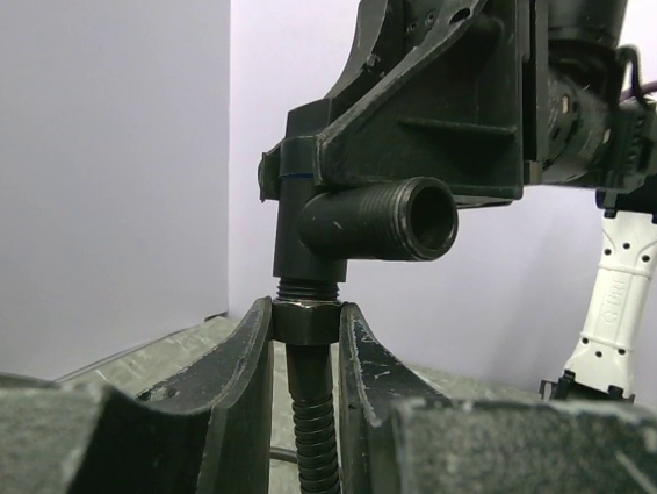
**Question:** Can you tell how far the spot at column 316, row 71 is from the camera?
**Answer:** About 91.3 centimetres

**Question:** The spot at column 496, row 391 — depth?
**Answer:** About 78.7 centimetres

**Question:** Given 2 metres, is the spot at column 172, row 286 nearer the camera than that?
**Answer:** Yes

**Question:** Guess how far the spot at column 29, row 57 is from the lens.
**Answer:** About 64.8 centimetres

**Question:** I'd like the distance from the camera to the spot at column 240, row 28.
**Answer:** About 97.3 centimetres

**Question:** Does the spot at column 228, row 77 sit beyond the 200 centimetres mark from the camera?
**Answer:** No

